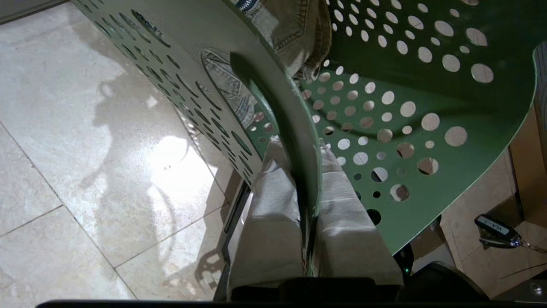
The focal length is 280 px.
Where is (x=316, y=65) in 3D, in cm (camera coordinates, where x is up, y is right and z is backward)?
(12.1, 5.7, -36.4)

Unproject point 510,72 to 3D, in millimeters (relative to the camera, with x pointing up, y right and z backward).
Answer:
(65, 181, -208)

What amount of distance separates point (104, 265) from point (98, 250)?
0.042 metres

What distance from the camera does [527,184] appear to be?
107.2 cm

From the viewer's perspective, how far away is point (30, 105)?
0.634 m

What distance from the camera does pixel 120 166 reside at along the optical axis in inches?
27.30

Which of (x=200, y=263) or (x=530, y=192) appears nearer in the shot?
(x=200, y=263)

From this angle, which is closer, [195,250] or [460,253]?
[195,250]

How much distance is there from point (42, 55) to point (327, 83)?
66.9 centimetres

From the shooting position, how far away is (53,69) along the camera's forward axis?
639 mm

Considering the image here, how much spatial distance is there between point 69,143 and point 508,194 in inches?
59.60

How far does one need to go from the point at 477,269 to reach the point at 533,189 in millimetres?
377

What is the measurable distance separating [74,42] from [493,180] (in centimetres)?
144.0

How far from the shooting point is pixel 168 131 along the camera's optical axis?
71.5 centimetres

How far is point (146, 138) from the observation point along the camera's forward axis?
70.3 centimetres

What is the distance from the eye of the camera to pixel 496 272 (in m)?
1.123

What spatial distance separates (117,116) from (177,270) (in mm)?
432

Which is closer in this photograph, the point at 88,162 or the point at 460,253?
the point at 88,162

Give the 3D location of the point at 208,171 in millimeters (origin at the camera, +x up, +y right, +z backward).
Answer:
(-37, -172, -750)

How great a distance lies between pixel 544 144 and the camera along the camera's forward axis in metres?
0.961

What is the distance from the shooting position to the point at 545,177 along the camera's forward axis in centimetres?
101.1
